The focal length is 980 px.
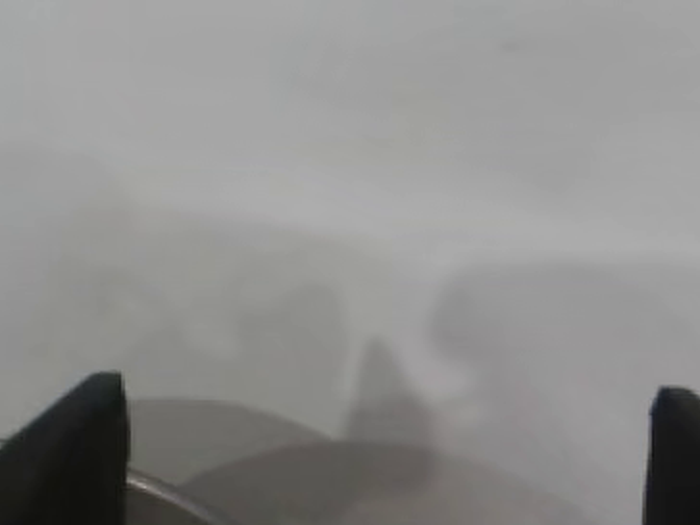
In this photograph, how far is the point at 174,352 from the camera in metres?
0.331

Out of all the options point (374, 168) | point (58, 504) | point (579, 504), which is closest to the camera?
point (58, 504)

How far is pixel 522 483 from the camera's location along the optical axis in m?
0.294

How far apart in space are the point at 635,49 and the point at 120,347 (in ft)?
0.646

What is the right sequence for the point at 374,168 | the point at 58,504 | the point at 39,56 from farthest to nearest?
the point at 39,56 > the point at 374,168 > the point at 58,504

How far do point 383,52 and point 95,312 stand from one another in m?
0.132

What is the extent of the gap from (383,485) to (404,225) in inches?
3.20

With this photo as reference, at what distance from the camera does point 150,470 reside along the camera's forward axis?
0.325m

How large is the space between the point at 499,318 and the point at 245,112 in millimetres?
115

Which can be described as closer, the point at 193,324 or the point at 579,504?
the point at 579,504

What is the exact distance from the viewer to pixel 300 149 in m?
0.336

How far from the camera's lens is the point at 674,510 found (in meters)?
0.112

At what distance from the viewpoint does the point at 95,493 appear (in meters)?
0.112

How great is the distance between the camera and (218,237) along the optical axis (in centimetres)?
33.7

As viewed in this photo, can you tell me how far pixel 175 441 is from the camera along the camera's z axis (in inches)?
12.77

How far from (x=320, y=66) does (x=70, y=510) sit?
0.255 meters

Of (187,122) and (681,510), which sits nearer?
(681,510)

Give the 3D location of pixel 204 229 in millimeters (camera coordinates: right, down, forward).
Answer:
(-49, -11, 338)

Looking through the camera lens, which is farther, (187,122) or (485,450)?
(187,122)

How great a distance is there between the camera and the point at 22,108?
14.52 inches

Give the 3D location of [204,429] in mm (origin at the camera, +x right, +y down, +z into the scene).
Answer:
(-46, 53, 323)

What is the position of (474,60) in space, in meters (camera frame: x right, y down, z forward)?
(0.042, -0.068, 0.328)

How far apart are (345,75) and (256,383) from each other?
0.355 ft
